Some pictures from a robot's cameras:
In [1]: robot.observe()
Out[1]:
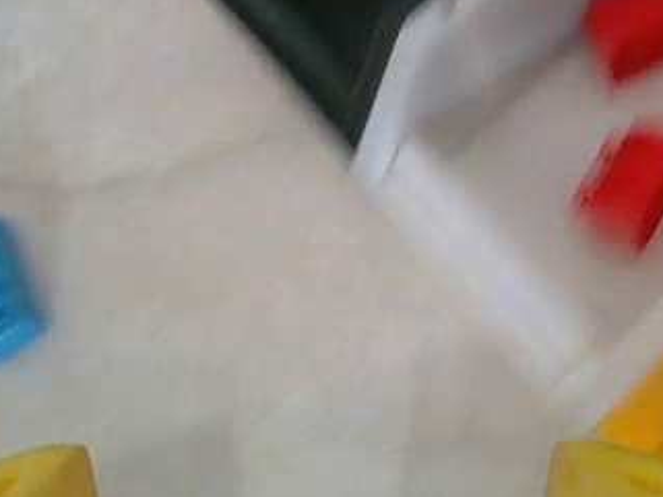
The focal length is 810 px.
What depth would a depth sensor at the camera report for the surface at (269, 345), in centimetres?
About 32.7 cm.
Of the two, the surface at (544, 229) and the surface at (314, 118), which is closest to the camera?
The surface at (544, 229).
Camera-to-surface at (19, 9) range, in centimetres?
About 42.7 cm.
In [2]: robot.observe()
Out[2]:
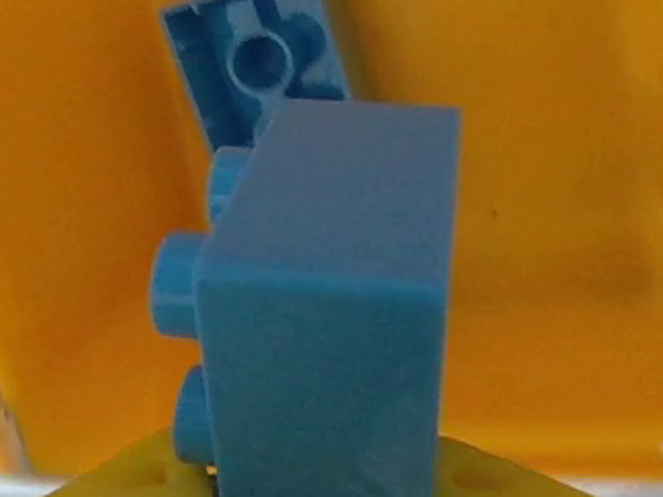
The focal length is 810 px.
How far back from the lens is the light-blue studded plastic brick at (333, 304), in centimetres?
About 6.4 cm.
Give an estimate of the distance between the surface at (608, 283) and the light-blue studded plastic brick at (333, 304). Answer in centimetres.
About 12.5 cm.
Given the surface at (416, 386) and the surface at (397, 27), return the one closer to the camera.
The surface at (416, 386).
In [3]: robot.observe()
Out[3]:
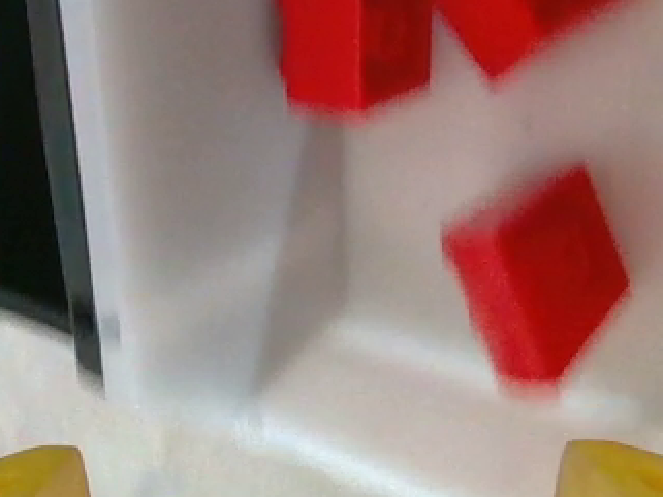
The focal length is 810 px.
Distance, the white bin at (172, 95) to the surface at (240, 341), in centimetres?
About 6.6 cm.
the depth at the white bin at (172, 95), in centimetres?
About 16.6 cm.
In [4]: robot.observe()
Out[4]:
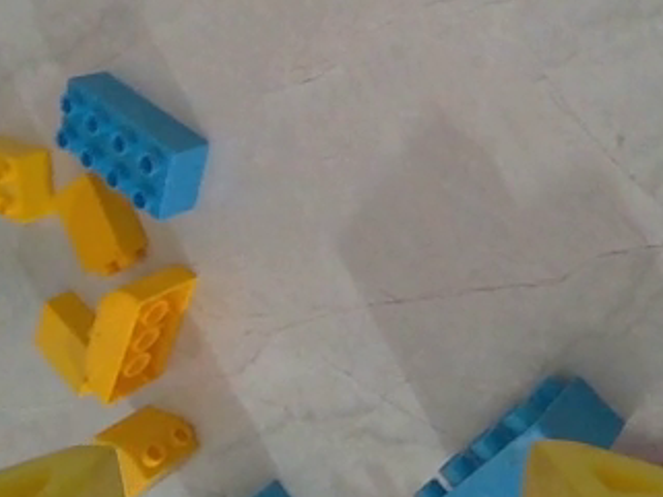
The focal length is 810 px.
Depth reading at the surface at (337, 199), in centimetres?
About 27.9 cm.
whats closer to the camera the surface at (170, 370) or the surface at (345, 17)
The surface at (345, 17).
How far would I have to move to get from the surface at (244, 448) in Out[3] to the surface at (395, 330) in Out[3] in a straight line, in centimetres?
About 9.2 cm.
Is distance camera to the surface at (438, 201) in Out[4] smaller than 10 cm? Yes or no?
No.
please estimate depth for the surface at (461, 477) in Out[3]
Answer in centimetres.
About 18.1 cm.
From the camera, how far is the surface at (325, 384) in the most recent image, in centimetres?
About 31.0 cm.
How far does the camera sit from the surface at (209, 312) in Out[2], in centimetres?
About 6.5 cm.
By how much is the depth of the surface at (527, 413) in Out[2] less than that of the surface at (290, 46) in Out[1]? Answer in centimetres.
16.0 cm.
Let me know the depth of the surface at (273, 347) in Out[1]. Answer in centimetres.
About 32.6 cm.
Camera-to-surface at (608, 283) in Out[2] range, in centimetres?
About 17.4 cm.
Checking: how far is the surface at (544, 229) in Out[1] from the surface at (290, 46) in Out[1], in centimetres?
About 11.9 cm.
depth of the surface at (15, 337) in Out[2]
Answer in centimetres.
About 13.3 cm.
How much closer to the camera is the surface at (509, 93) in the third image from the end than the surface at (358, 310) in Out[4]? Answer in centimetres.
12.4 cm.
